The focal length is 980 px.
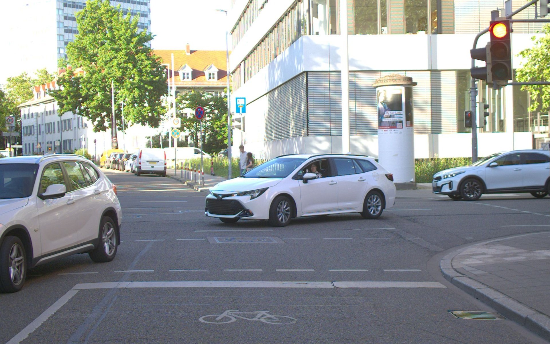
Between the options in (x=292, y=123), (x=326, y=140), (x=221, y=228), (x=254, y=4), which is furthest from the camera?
(x=254, y=4)

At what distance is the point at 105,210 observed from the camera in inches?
528

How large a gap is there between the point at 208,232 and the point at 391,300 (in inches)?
334

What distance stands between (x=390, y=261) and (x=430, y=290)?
271cm

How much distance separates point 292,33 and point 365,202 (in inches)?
1422

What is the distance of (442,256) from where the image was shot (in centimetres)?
1462

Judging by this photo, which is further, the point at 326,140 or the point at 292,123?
the point at 292,123

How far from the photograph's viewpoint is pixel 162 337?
8196 millimetres

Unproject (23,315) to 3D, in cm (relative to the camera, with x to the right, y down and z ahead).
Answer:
(-242, 142, 954)

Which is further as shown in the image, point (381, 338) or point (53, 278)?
point (53, 278)

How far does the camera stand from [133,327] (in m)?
8.69

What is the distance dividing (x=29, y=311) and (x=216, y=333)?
2.27m

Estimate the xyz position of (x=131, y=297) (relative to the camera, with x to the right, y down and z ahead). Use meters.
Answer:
(-1.52, 1.37, 10.53)

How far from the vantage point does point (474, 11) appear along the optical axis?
47786mm

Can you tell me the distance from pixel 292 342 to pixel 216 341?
2.06ft

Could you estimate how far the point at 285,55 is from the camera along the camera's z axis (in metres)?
59.4

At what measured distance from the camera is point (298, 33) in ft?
174

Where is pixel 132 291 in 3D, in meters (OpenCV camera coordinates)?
(-1.58, 1.37, 11.00)

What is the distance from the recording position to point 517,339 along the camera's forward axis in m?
8.43

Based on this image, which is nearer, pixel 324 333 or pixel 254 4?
pixel 324 333

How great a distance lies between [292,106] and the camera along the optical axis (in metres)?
55.5

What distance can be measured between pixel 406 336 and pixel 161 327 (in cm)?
216

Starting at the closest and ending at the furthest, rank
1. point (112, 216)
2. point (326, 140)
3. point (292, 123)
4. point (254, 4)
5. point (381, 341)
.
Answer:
point (381, 341) < point (112, 216) < point (326, 140) < point (292, 123) < point (254, 4)
